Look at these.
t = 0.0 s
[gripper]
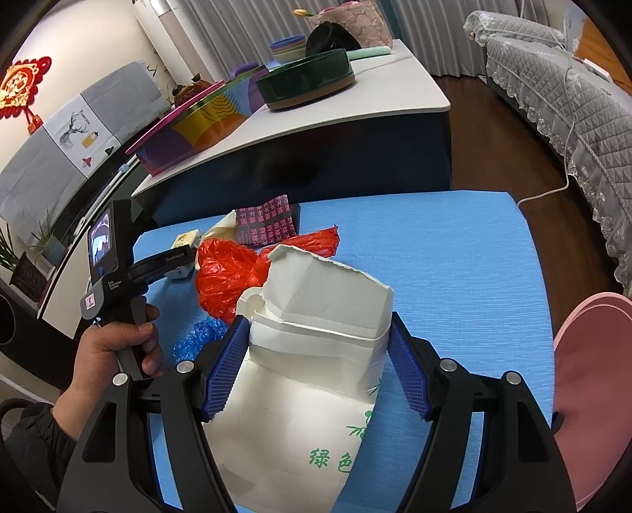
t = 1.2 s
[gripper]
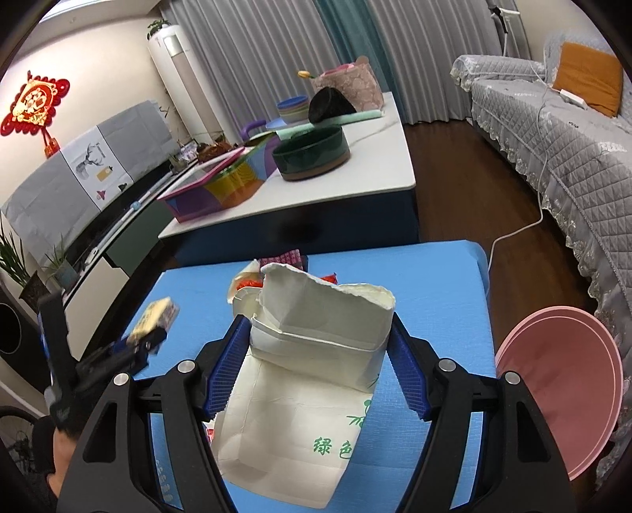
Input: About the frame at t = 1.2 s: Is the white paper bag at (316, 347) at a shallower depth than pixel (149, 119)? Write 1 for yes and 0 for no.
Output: 1
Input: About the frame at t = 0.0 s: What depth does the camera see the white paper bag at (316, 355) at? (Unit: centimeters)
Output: 11.0
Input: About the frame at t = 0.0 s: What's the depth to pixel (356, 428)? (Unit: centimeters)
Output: 10.1
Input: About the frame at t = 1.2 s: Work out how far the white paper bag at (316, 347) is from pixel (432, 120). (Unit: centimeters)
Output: 221.3
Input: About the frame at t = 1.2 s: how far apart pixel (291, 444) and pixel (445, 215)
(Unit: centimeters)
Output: 93.1
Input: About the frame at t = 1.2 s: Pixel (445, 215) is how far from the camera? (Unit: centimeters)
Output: 83.1
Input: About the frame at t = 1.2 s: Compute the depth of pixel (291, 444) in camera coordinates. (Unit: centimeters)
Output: 10.1
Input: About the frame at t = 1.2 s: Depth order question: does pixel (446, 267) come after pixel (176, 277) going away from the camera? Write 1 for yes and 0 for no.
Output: 0
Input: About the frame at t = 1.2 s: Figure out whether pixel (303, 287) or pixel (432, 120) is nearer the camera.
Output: pixel (303, 287)
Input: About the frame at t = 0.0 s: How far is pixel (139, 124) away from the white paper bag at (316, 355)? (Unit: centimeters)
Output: 178.6
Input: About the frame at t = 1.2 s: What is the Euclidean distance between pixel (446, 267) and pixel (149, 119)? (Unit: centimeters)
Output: 197.9
